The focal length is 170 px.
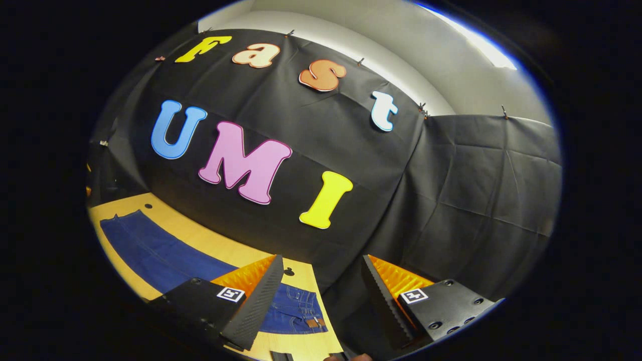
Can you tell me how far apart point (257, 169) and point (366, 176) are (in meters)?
0.477

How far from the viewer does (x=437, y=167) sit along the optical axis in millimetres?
616

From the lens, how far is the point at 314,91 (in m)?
0.566

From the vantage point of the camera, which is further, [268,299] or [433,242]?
[433,242]

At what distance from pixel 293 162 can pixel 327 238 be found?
1.447 feet

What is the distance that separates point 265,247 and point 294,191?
36.9 centimetres

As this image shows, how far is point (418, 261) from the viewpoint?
1.764ft

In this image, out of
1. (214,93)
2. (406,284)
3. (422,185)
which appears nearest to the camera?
(406,284)

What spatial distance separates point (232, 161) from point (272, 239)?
43.7 cm

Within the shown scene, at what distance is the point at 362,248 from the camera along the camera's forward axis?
0.806 m

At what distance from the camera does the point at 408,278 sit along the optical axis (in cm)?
8.3

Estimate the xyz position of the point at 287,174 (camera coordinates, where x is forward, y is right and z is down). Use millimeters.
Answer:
(621, -135, -46)

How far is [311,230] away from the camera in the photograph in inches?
28.06

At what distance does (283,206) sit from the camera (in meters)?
0.654

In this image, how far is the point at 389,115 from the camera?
0.691 m

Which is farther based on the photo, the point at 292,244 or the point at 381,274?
the point at 292,244

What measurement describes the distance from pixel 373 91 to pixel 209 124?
0.776 metres

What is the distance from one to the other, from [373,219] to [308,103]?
2.274 feet

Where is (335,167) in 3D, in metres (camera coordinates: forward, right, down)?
(0.663, 0.058, -0.080)

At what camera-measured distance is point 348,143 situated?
2.141 feet

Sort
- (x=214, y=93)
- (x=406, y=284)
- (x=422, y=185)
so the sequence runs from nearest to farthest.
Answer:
1. (x=406, y=284)
2. (x=214, y=93)
3. (x=422, y=185)

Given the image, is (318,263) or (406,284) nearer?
(406,284)

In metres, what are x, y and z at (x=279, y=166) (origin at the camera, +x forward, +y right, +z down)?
(0.605, -0.166, -0.079)
